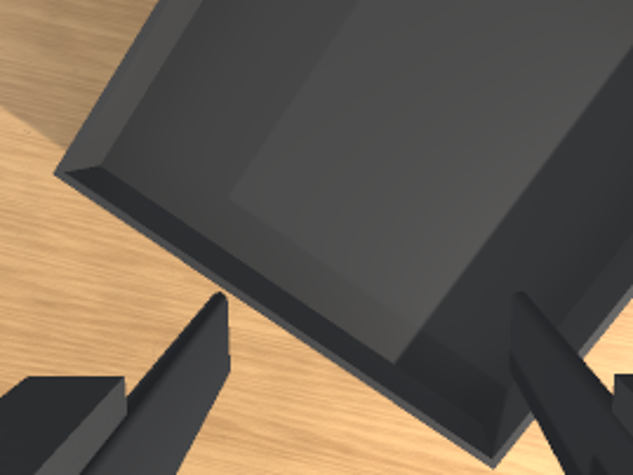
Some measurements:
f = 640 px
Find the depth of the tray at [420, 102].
0.39 meters

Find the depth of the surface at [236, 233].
0.42 meters

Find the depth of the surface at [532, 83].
0.38 meters

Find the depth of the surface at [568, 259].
0.40 meters

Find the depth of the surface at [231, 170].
0.42 meters

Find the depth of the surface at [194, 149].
0.42 meters

